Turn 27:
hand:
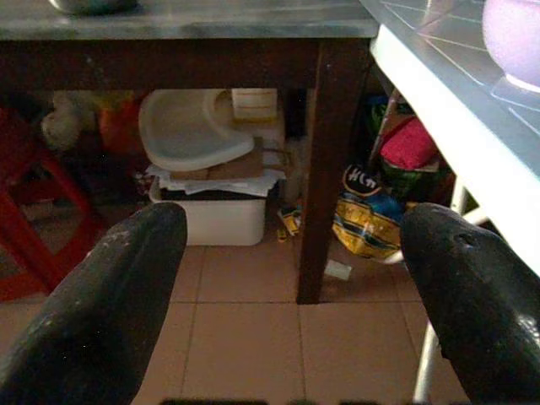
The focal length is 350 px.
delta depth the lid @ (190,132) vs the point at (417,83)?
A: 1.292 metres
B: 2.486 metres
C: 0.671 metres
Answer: C: 0.671 metres
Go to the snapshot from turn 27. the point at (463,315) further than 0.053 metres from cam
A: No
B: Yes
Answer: B: Yes
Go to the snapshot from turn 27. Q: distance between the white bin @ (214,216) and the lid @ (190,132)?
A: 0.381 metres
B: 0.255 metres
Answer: B: 0.255 metres
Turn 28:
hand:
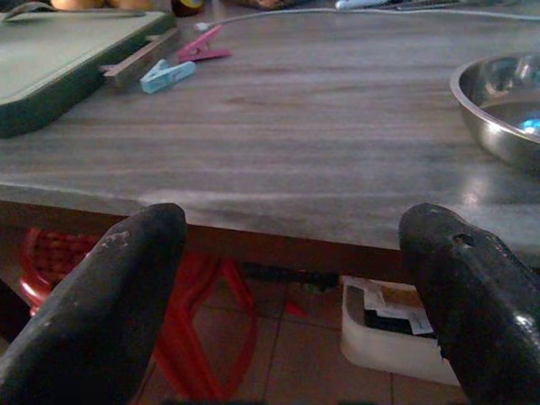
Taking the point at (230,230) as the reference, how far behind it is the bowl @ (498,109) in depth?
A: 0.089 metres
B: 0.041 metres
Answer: B: 0.041 metres
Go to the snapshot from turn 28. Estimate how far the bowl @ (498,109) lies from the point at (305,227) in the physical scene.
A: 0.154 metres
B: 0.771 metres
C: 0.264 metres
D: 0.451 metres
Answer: A: 0.154 metres
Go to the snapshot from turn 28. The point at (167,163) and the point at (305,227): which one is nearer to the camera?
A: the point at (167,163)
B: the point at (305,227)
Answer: B: the point at (305,227)
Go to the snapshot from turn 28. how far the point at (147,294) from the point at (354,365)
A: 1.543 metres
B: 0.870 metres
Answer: B: 0.870 metres
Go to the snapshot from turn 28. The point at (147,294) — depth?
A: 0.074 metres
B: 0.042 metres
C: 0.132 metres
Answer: A: 0.074 metres
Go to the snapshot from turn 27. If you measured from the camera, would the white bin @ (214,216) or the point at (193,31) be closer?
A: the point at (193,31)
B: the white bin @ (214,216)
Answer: A: the point at (193,31)
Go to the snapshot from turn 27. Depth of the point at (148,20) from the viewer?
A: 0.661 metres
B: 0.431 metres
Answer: B: 0.431 metres
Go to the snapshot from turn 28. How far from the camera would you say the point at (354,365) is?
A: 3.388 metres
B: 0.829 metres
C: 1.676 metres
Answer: B: 0.829 metres
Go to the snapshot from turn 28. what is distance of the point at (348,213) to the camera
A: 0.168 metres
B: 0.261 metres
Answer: A: 0.168 metres
